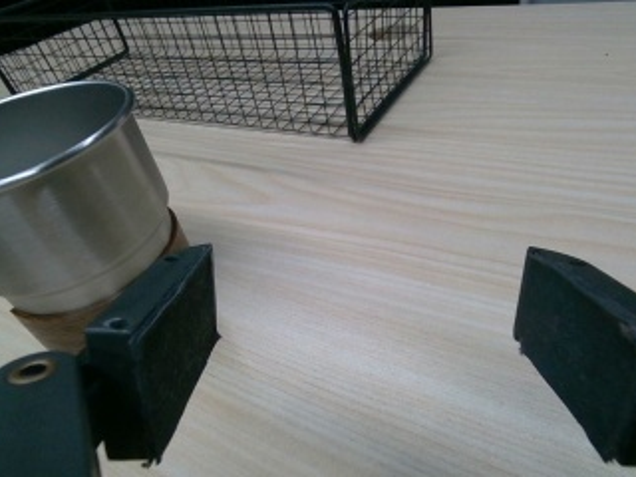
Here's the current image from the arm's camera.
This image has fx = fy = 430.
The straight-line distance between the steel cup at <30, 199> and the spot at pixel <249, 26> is 49.2 centimetres.
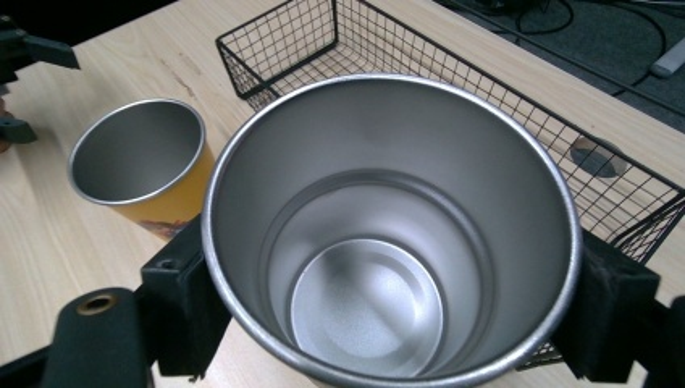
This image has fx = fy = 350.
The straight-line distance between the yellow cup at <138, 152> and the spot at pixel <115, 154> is 1.6 centimetres.
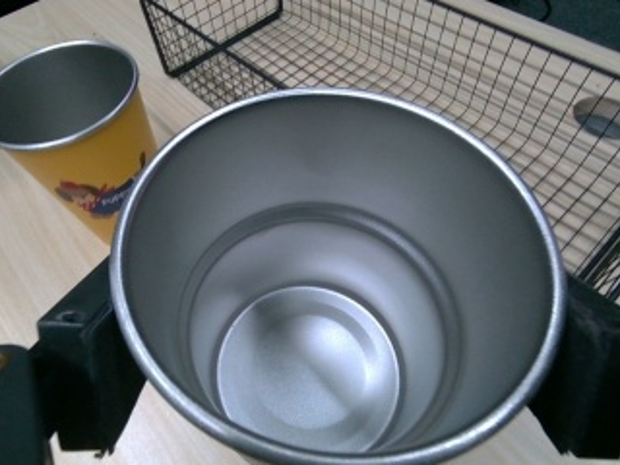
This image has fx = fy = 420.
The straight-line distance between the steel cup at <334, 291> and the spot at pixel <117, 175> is 15.7 centimetres.
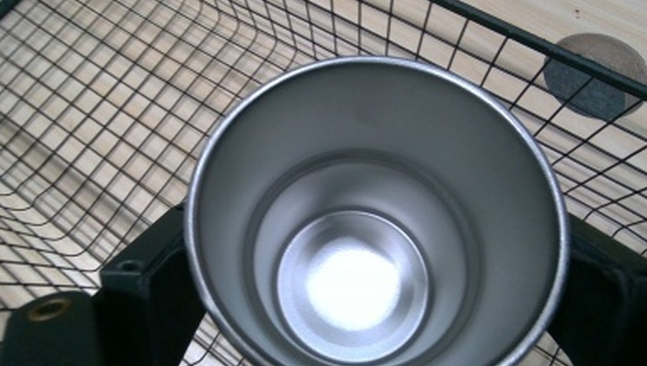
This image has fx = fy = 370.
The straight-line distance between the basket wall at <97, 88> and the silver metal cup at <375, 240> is 17.8 centimetres.
